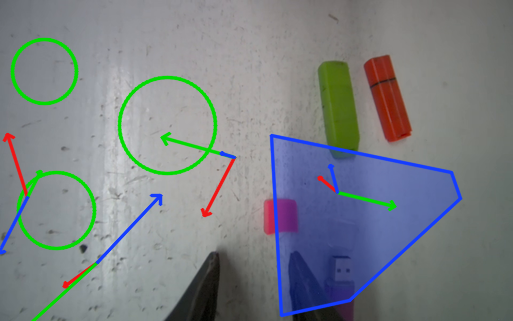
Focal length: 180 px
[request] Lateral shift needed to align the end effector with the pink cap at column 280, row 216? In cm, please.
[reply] right by 1.4cm
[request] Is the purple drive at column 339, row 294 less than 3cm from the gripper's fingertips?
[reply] no
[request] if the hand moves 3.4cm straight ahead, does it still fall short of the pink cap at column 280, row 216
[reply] no
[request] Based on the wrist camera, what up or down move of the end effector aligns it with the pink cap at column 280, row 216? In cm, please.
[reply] up by 1.6cm
